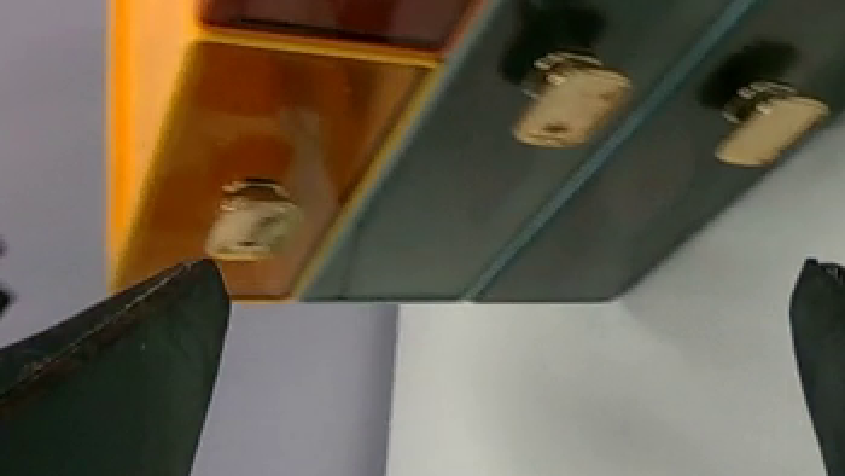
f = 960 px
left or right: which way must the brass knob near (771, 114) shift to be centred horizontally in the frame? left
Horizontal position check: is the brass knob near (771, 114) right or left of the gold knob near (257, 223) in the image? right
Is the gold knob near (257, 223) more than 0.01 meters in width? yes
